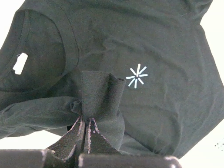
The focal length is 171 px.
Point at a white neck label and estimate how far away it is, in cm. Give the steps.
Position in the image: (20, 64)
Edges: (15, 73), (24, 53)
Size in pixels = √((24 - 15)² + (73 - 53)²) = 22 px
Actual size ≈ 3.4 cm
Distance from the camera = focal length × actual size / size in pixels = 171 × 3.4 / 22 = 26.4 cm
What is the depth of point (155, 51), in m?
0.341
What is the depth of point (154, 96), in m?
0.407
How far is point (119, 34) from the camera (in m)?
0.291
